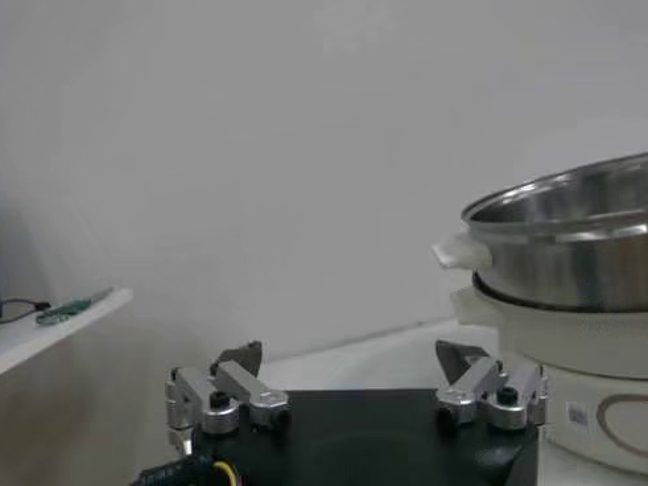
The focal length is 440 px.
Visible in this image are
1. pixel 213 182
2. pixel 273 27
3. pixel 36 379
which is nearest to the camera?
pixel 273 27

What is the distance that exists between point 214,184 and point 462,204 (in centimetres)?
42.0

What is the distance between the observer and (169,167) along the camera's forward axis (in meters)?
0.744

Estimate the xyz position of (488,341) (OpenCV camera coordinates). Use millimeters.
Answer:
(245, 146, 638)

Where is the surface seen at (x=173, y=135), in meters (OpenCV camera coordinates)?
(-0.254, -0.181, 0.733)

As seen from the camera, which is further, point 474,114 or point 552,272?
point 474,114

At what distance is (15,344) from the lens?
48.3 cm

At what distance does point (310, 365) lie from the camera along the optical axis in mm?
725

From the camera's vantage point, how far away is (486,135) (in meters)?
0.693

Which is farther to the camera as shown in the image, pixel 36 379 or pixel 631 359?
pixel 36 379

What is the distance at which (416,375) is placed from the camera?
0.600 m

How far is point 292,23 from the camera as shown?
683mm

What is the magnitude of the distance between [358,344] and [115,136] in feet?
1.801

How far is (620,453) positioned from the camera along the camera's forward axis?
1.082ft

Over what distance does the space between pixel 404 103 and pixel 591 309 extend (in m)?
0.470

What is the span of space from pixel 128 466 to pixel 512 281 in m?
0.858

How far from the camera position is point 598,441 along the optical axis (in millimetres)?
340

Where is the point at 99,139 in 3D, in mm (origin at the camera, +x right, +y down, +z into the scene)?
(-384, -177, 743)

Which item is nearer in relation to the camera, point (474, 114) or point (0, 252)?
point (474, 114)

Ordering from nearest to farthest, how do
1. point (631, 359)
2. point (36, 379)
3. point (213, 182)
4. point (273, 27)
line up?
point (631, 359) → point (273, 27) → point (213, 182) → point (36, 379)

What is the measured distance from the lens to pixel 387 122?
70.1 cm

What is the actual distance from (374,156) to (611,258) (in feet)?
1.508

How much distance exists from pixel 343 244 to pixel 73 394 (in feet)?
2.009
